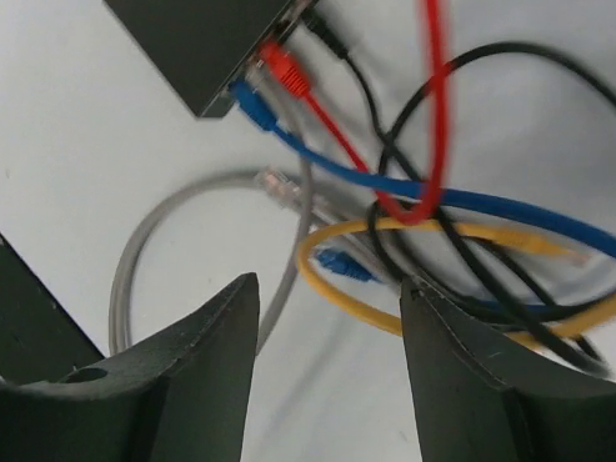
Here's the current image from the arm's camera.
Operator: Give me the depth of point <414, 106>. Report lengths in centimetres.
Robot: 25.1 centimetres or so.
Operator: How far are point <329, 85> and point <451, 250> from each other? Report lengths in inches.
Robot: 4.5 inches
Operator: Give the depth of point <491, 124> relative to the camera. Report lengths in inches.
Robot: It's roughly 9.4 inches from the lens.
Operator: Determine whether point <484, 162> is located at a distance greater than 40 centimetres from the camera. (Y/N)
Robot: N
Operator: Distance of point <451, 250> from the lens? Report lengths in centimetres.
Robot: 26.0 centimetres.
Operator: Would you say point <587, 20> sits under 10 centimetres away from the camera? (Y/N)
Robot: N
